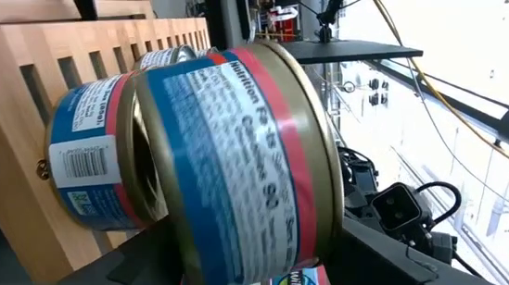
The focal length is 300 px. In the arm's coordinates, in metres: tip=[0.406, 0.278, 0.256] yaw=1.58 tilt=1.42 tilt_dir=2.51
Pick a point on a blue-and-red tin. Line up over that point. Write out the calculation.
Blue-and-red tin: at (233, 176)
Spot straight below the gripper: (39, 242)
Offset right in the picture ≈ -0.036 m (measured parallel to the ground, though from here the point appears right of the landing spot)
Offset up in the picture ≈ -0.002 m
Picture right, in the arm's axes = (cos(yaw), sin(yaw)) = (cos(1.58), sin(1.58)) = (-0.009, 1.000)
Picture up, in the arm's axes = (-sin(yaw), cos(yaw)) = (-1.000, -0.009)
Move = offset right × picture right + offset up × picture up = -0.036 × (-0.009, 1.000) + (-0.002) × (-1.000, -0.009) = (0.002, -0.036) m
Goal = tip + move = (0.406, 0.278) + (0.002, -0.036) = (0.408, 0.242) m
Distance to move = √(0.002² + (-0.036)²) = 0.036 m
Lined up before the move (within 0.02 m)? 0.036 ≥ 0.02, so no
